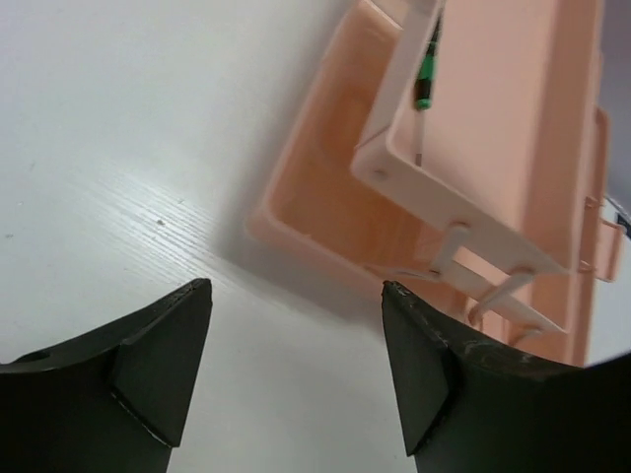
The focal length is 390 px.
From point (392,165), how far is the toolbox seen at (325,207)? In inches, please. 9.4 inches or so.
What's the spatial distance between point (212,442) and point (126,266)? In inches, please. 7.3 inches or so.
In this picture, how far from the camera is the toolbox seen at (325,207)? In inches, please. Approximately 18.1 inches.
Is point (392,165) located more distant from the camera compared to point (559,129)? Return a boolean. false
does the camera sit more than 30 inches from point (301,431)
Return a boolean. false
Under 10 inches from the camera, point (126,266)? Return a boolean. false
